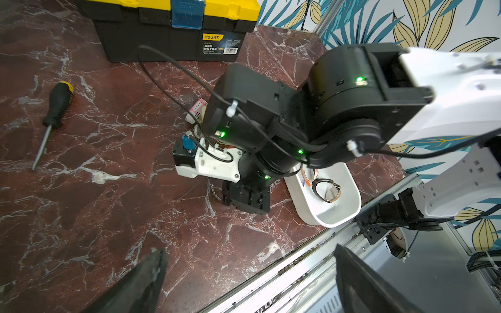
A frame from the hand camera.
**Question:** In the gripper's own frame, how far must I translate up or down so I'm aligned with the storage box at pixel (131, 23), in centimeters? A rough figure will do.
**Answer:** Up 15 centimeters.

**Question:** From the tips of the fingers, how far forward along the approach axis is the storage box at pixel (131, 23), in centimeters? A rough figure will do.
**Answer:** 35 centimeters.

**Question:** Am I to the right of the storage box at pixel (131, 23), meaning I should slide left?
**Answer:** Yep.

